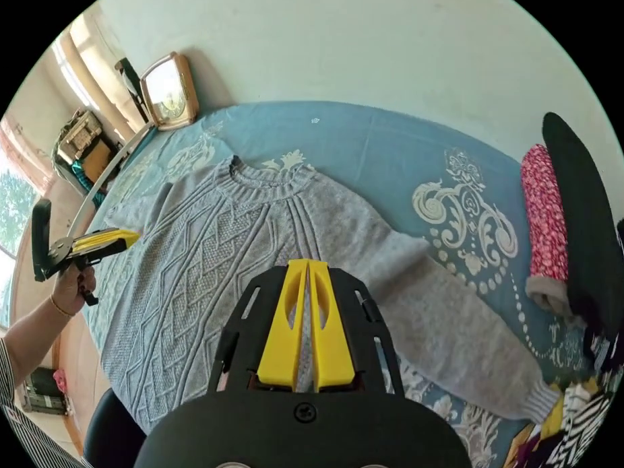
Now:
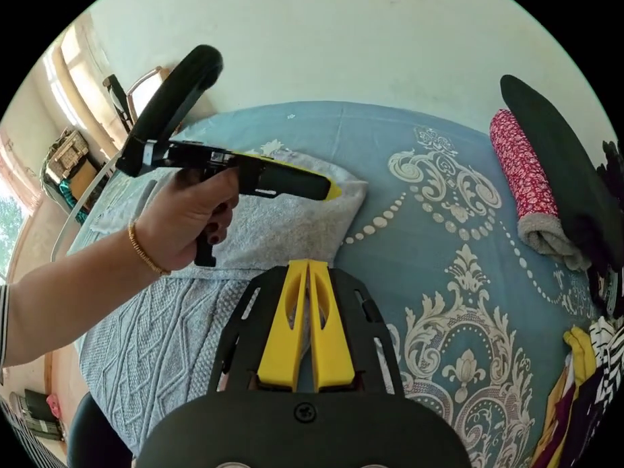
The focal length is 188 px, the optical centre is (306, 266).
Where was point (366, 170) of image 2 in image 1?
[390, 204]
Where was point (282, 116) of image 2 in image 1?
[305, 118]
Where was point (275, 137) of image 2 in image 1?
[297, 147]
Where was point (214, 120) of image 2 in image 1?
[233, 113]
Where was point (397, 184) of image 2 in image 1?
[419, 224]
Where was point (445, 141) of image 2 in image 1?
[475, 171]
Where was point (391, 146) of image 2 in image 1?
[418, 174]
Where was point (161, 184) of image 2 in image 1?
[177, 188]
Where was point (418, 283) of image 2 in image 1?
[418, 335]
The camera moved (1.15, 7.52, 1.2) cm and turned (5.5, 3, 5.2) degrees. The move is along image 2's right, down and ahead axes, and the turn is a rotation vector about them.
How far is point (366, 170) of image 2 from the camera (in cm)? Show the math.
In image 1: (390, 204)
Lens distortion: too large to triangulate
Estimated depth ≈ 28.1 cm
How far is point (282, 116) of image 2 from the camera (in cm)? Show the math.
In image 1: (305, 118)
Lens distortion: too large to triangulate
Estimated depth ≈ 42.1 cm
